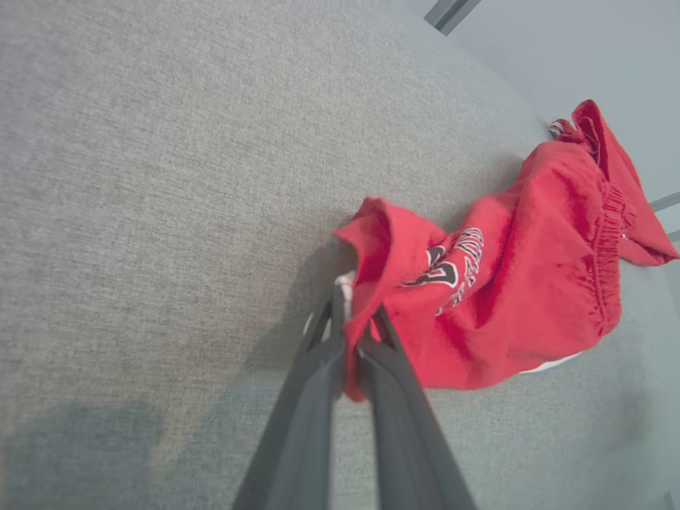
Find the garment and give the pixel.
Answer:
[529,282]

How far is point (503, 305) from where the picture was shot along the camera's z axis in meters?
0.178

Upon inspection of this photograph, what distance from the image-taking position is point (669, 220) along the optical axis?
938 millimetres

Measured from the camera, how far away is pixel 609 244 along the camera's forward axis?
230 millimetres

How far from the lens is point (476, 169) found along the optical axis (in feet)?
0.881

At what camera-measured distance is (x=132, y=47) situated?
15.6cm

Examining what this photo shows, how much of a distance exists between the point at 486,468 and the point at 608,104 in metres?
0.884

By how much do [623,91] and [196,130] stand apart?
0.922 m

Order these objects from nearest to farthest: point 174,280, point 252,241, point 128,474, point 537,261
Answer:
point 128,474 → point 174,280 → point 252,241 → point 537,261

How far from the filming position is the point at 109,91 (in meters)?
0.145

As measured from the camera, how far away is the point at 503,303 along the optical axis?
0.178 m

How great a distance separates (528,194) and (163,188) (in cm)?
19.6

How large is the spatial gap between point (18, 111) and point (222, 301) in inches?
3.89

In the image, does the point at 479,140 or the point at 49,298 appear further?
the point at 479,140

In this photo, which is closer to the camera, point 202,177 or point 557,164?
point 202,177

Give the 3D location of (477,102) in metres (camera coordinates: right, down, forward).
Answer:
(0.129, -0.143, 0.322)

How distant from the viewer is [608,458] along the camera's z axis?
0.268 meters

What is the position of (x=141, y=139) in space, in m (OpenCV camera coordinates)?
(-0.080, -0.046, 0.145)
